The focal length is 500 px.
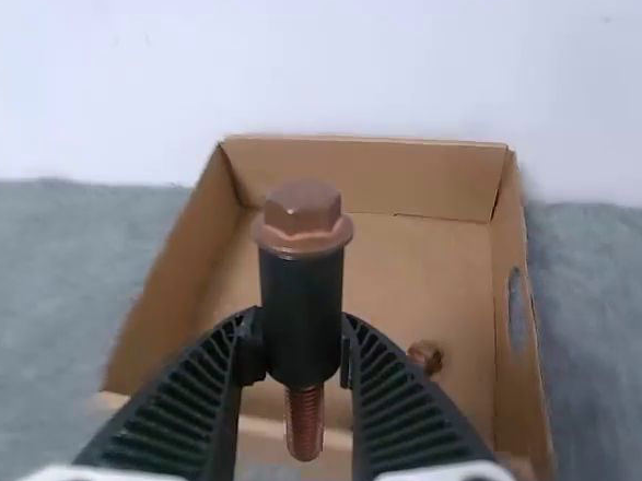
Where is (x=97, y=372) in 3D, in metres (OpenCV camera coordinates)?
(-0.136, 0.080, 0.302)

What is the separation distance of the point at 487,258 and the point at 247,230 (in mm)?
169

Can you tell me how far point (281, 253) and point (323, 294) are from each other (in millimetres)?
14

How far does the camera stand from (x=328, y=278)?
0.11 meters

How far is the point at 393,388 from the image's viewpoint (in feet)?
0.33

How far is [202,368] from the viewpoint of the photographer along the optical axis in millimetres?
103

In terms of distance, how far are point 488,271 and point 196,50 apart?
239 millimetres

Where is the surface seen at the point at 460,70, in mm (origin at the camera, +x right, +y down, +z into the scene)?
(87, -105, 309)

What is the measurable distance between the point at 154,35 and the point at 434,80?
0.18 meters

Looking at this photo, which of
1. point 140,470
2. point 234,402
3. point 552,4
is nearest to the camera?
point 140,470

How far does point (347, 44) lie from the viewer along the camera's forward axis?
305 mm

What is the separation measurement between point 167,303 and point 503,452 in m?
0.19

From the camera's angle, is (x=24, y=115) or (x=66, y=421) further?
(x=24, y=115)

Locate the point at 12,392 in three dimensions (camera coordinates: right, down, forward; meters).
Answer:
(-0.185, 0.091, 0.297)

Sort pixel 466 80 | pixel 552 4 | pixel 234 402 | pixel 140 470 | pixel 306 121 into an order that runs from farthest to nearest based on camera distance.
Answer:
pixel 306 121
pixel 466 80
pixel 552 4
pixel 234 402
pixel 140 470

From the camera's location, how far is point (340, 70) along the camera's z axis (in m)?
0.32

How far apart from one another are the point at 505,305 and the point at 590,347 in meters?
0.05

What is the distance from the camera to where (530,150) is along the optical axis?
0.34 m

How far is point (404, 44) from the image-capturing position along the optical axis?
30.1cm

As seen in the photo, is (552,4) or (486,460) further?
(552,4)

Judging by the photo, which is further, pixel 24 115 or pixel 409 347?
pixel 24 115

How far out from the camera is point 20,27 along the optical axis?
32.4 cm

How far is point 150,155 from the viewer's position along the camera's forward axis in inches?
15.50
